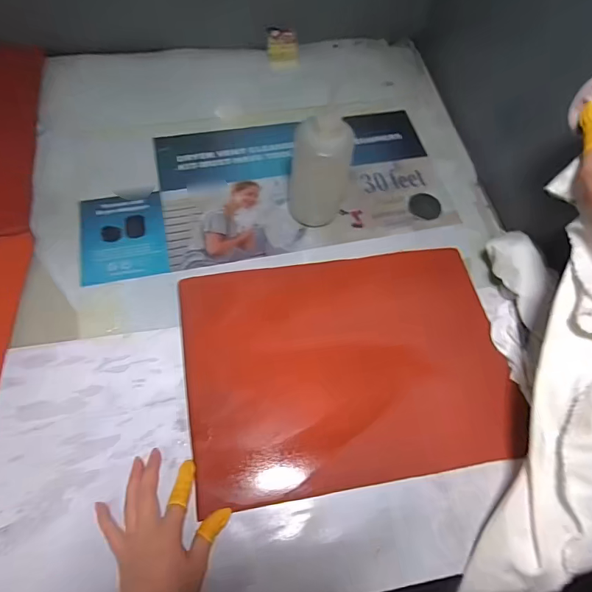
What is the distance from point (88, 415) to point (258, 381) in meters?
0.189

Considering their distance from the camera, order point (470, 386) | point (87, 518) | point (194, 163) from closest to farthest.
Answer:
point (87, 518) < point (470, 386) < point (194, 163)

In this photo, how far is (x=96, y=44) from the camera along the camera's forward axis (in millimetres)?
1205

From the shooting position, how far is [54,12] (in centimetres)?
109.4

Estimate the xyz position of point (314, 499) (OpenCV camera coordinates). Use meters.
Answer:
(0.019, 0.213, 0.430)

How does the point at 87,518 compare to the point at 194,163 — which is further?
the point at 194,163

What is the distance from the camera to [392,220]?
0.615m

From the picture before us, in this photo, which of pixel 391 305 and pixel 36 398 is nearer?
pixel 36 398

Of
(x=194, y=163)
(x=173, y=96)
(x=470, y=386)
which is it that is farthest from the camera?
(x=173, y=96)

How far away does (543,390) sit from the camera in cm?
37.0

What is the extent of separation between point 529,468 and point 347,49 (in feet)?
2.595

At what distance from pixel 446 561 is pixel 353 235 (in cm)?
40.0

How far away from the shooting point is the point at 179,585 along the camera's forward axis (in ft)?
1.183

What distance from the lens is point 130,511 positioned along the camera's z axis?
38.9 cm

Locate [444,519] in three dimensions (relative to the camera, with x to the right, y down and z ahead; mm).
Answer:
(154, 232, 426)

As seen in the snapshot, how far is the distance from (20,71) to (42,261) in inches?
32.22

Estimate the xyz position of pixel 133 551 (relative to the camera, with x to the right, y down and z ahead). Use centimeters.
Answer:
(-14.7, 23.2, 37.2)

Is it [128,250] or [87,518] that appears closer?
[87,518]

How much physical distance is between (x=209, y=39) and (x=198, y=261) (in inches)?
45.72

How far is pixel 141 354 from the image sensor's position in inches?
19.05

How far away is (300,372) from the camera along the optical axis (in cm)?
49.0

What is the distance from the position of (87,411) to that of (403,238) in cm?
45.8

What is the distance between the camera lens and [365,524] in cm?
42.1
